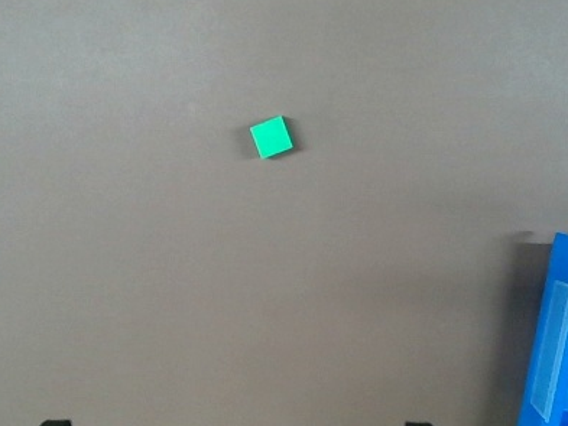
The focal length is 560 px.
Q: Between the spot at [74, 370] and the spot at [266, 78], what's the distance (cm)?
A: about 41.9cm
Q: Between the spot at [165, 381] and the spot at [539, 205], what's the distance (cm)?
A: about 47.9cm
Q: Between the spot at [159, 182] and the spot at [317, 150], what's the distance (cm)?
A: about 17.9cm
